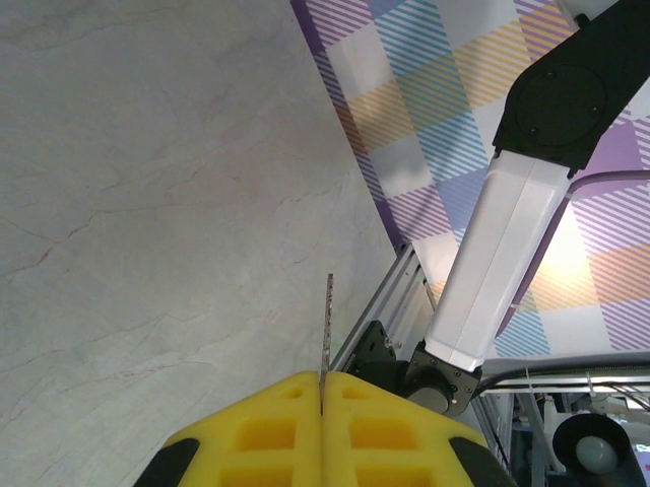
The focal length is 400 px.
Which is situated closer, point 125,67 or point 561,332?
point 125,67

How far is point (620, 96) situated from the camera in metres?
0.24

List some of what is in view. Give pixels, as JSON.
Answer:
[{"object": "key", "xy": [327, 335]}]

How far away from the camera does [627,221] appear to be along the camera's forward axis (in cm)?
55.0

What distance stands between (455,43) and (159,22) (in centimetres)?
39.6

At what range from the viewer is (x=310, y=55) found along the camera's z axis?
1.832 ft

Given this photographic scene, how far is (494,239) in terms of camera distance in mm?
311

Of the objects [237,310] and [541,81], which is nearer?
[541,81]

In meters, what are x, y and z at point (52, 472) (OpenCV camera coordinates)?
(-0.147, 0.125, 0.217)

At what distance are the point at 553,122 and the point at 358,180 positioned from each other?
1.140 feet

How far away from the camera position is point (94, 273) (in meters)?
0.26

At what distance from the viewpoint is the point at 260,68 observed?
455 mm

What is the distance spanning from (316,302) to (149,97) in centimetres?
25.9

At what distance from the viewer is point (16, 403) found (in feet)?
0.69

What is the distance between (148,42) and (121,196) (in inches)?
5.71

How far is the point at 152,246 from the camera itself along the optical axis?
297 mm

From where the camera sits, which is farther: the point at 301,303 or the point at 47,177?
the point at 301,303

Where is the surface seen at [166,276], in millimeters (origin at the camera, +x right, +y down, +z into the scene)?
(-116, 24, 301)
